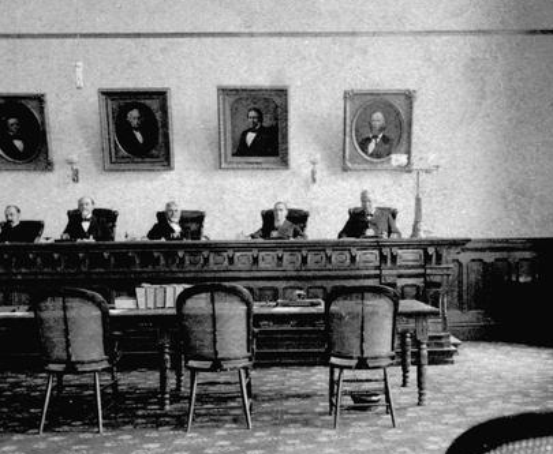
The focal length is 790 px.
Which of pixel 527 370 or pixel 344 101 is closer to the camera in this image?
pixel 527 370

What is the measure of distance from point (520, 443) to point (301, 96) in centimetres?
947

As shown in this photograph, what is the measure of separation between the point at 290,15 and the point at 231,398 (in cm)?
605

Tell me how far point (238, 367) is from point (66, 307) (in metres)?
1.23

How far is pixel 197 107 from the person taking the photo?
424 inches

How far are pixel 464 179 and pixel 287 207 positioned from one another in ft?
7.99

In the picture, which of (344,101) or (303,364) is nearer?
(303,364)

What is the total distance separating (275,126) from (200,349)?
5777 millimetres

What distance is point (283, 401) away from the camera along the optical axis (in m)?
6.38

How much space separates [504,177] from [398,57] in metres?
2.18

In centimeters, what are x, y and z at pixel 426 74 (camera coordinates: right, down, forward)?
(204, -207, 1063)

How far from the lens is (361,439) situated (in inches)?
202

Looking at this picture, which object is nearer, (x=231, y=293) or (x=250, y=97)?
(x=231, y=293)

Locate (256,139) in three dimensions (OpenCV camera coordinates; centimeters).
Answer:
(-27, -118, 1071)

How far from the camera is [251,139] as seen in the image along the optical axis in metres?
10.7

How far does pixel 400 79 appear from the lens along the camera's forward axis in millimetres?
10656

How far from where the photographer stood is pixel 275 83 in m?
10.7

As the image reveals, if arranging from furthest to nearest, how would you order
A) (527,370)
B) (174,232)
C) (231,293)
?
(174,232) → (527,370) → (231,293)

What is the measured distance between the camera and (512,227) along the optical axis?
10536mm

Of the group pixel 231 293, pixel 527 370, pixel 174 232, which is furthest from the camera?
pixel 174 232

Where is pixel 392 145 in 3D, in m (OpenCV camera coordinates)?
(1.57, -1.11, 10.64)

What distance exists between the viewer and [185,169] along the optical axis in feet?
35.4

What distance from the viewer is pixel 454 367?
7972 mm
